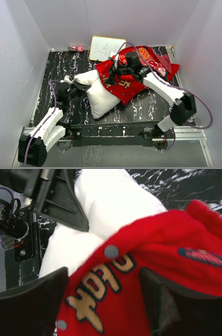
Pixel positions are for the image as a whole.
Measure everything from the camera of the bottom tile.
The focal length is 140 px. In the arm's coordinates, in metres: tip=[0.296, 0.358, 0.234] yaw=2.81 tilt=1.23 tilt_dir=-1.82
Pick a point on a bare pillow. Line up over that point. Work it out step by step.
Bare pillow: pixel (114, 203)
Where the gripper would land: (103, 269)
Error right in the picture: about 0.014 m
Error up in the picture: about 0.083 m
Picture right, in the arm's axes = (cos(yaw), sin(yaw)) = (cos(2.81), sin(2.81)) = (-0.946, 0.326)
Picture up, in the arm's axes = (-sin(yaw), cos(yaw)) = (-0.326, -0.946)
Move = error right * picture right + error up * picture up = 0.014 * (-0.946, 0.326) + 0.083 * (-0.326, -0.946) = (-0.040, -0.074) m
New position = tip + move = (0.296, 0.358) + (-0.040, -0.074) = (0.256, 0.284) m
Length of the move = sqrt((-0.040)^2 + (-0.074)^2) = 0.084 m
Lined up before the move (within 0.02 m)? 0.084 >= 0.02, so no
